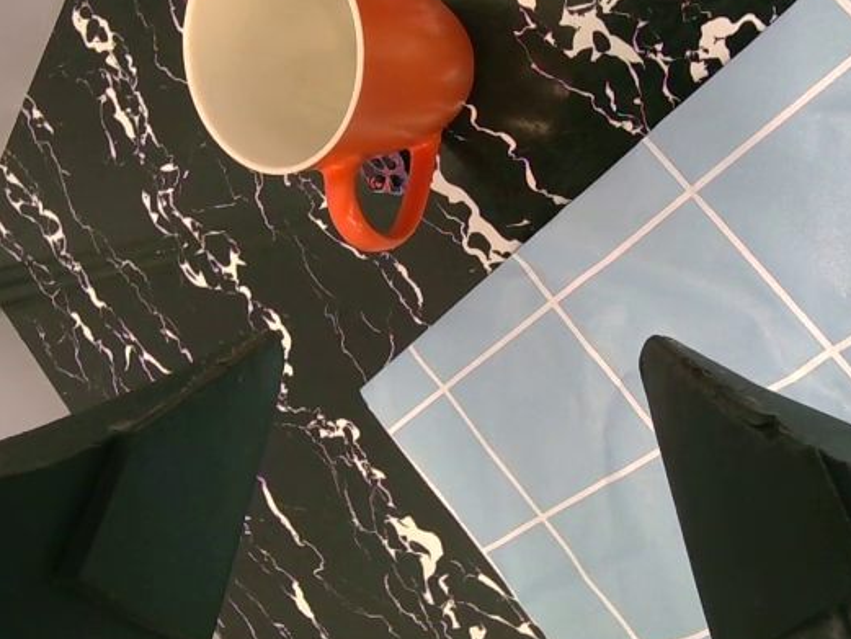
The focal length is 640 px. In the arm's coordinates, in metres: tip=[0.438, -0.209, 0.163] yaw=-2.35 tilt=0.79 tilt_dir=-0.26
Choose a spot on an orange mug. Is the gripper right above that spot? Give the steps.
Orange mug: pixel (327, 64)
Where the gripper would land: (615, 253)
Error right in the image ≈ -0.129 m
Error up in the image ≈ 0.081 m
Image right, in the arm's axes = (cos(yaw), sin(yaw)) = (cos(-2.35), sin(-2.35)) = (-0.703, -0.711)
Image up, in the arm's axes = (-sin(yaw), cos(yaw)) = (0.711, -0.703)
Move = error right × image right + error up × image up = -0.129 × (-0.703, -0.711) + 0.081 × (0.711, -0.703) = (0.148, 0.035) m
New position = tip + move = (0.438, -0.209) + (0.148, 0.035) = (0.586, -0.174) m
Length of the move = √(0.148² + 0.035²) = 0.152 m
Lined up (within 0.02 m)? 0.152 ≥ 0.02, so no
